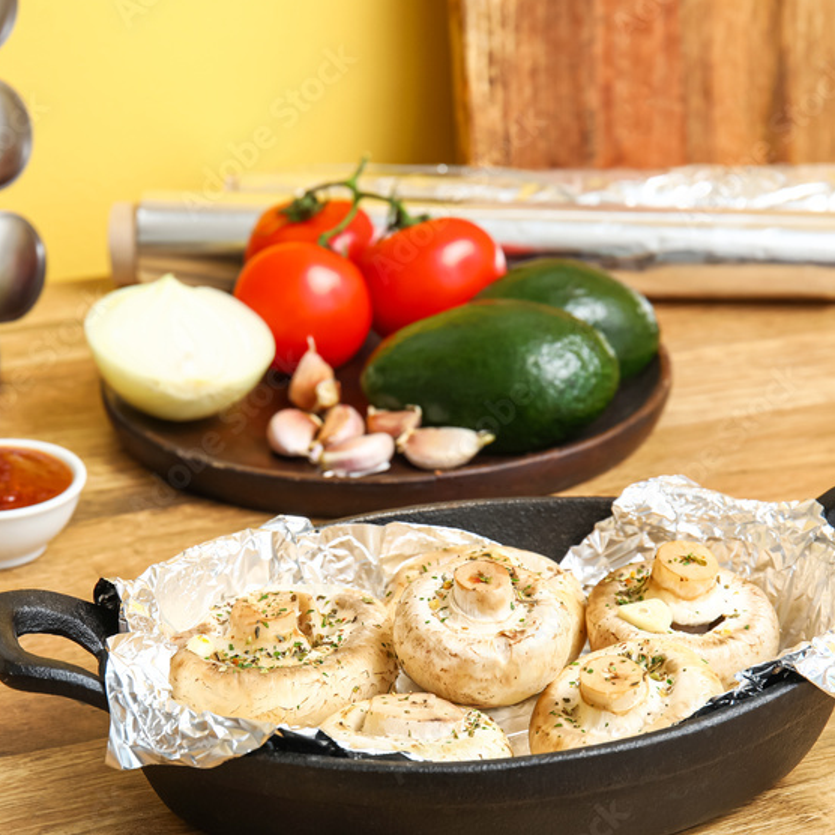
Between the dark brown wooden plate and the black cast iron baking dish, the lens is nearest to the black cast iron baking dish.
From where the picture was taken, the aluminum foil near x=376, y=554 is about 0.604 meters away.
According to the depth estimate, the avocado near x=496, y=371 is 0.706 meters from the camera.
